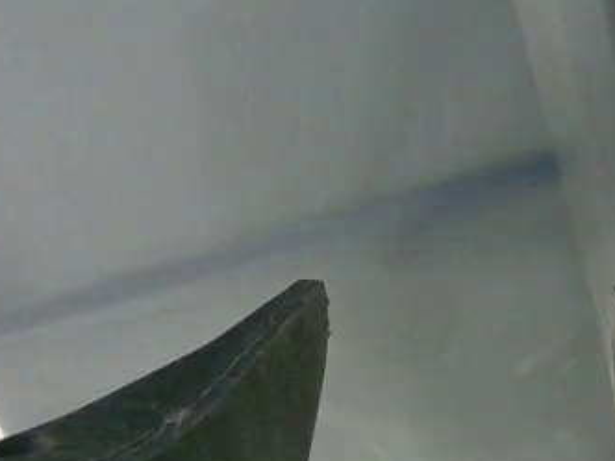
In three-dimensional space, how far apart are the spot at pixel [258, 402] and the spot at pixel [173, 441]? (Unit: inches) 1.1
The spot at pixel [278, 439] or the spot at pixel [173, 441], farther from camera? spot at pixel [278, 439]
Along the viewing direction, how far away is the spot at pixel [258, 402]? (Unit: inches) 4.2
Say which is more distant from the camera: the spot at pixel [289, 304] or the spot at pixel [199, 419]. spot at pixel [289, 304]
